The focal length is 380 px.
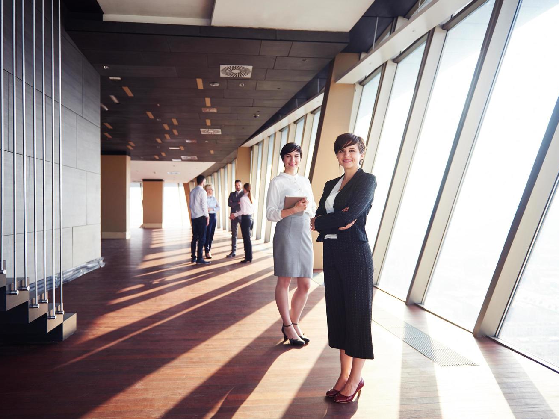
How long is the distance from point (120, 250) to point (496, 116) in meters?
9.10

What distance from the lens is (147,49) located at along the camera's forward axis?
5.58 metres

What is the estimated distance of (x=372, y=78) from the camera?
6306mm

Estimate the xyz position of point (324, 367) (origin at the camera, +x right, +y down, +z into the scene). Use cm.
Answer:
(32, 110, 268)

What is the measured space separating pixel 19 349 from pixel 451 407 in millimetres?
3011

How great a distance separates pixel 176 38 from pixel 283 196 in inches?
139

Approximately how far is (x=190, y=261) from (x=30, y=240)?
3.56 m

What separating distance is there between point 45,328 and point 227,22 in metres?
4.18

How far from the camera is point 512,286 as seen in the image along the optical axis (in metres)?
3.20

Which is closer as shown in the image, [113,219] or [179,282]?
[179,282]

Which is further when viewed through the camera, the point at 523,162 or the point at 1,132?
the point at 523,162

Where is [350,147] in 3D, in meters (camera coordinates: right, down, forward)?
(0.41, -0.36, 2.22)

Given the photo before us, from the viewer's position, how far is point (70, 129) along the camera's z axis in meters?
5.45

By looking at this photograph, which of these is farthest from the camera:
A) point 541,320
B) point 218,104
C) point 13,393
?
point 218,104

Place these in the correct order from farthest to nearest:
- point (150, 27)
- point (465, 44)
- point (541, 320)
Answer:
point (150, 27)
point (465, 44)
point (541, 320)

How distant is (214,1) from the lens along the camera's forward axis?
15.6ft

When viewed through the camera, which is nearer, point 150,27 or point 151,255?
point 150,27

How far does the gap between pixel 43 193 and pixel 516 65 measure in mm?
4140

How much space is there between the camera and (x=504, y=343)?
3210 mm

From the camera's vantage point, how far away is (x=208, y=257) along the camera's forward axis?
815 cm

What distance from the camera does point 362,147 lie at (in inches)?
89.3

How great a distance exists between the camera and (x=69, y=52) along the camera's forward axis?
5316 mm

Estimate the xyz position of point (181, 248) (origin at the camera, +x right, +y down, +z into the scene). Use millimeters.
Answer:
(-2668, 1059, 10360)
